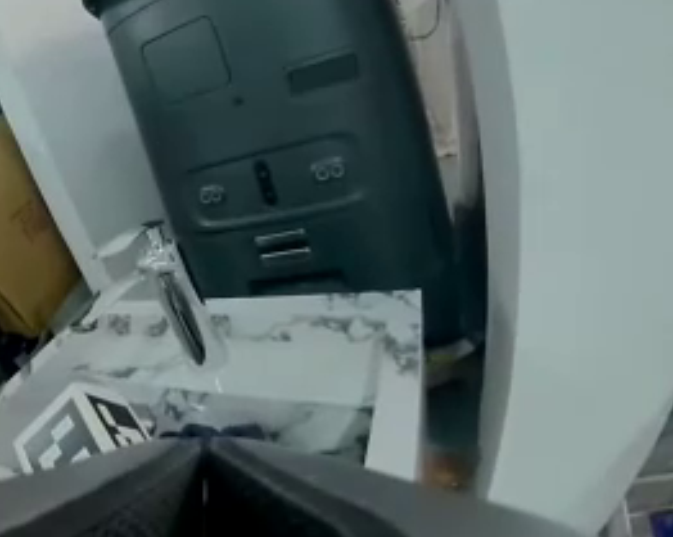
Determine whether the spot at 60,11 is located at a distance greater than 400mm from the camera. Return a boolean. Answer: True
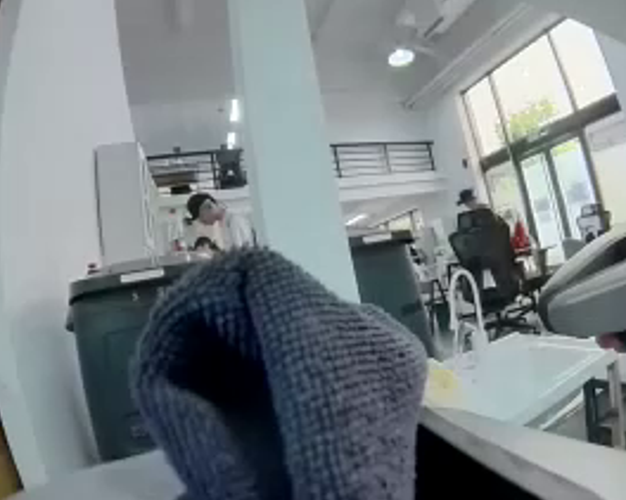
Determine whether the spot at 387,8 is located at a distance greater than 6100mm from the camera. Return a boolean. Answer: False
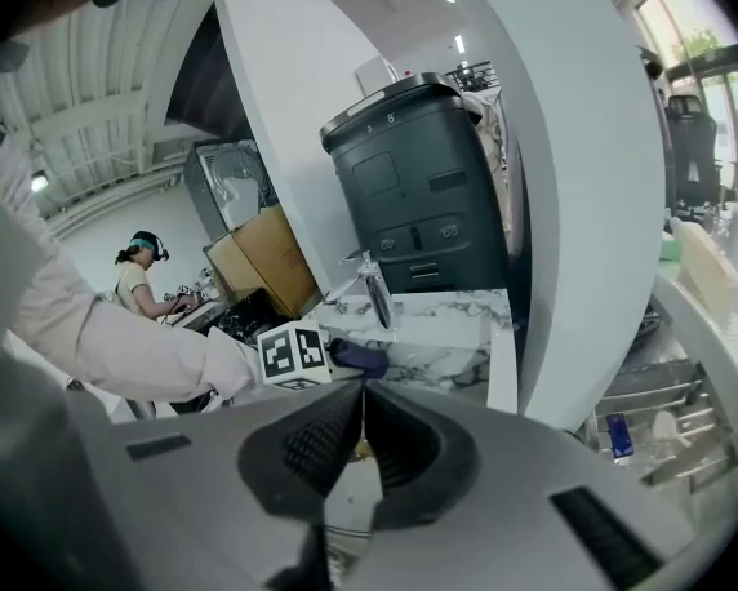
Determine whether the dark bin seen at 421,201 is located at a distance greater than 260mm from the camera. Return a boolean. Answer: True
